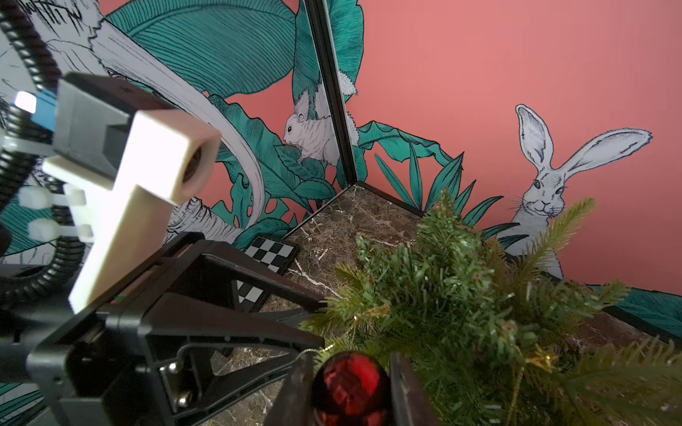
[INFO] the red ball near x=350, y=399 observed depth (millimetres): 76
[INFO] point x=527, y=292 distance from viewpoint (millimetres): 161
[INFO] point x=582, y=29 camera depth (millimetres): 331
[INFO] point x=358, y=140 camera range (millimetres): 786
